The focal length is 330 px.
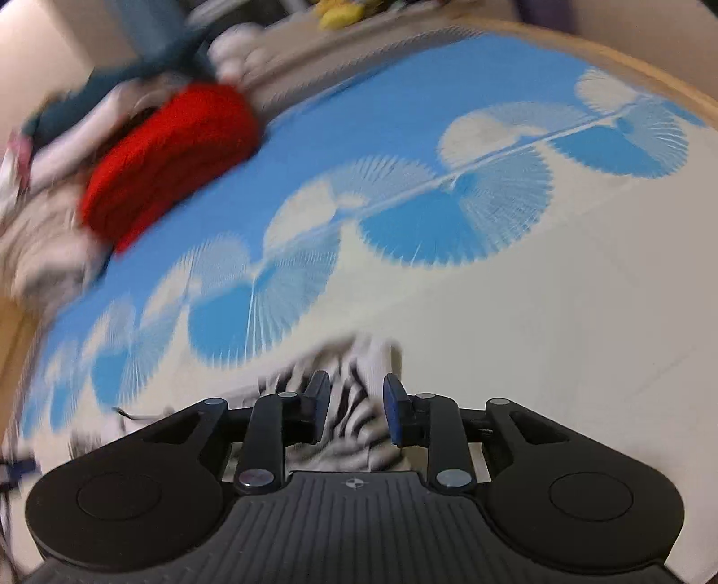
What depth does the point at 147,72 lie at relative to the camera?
2.069 feet

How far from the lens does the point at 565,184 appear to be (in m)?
0.323

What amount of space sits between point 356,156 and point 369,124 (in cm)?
12.3

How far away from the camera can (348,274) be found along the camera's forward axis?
0.382m

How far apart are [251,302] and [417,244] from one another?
225 millimetres

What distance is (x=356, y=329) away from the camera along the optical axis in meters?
0.330

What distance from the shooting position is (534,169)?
0.356m

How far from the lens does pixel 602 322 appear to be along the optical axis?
8.85 inches

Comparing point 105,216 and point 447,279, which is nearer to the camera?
point 447,279

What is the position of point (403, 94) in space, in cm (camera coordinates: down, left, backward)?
(-46.5, -9.8, -63.9)

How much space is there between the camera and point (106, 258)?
2.682 ft

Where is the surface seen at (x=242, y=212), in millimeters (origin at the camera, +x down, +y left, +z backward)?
(-176, 224, -605)

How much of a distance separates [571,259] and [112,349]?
0.759 m

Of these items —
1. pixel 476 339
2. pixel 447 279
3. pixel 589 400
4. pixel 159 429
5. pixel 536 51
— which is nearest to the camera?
pixel 159 429

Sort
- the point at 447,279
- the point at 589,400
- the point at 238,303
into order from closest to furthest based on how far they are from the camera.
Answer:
1. the point at 589,400
2. the point at 447,279
3. the point at 238,303

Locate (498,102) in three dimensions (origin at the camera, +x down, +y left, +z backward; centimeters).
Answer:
(-35.6, -24.7, -47.9)

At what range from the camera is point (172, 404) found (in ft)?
1.216

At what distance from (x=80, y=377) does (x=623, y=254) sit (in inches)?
37.51

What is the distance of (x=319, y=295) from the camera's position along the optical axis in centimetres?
38.0

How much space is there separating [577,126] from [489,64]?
1.183ft

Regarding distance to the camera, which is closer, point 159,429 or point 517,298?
point 159,429

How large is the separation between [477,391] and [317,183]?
1.431 feet
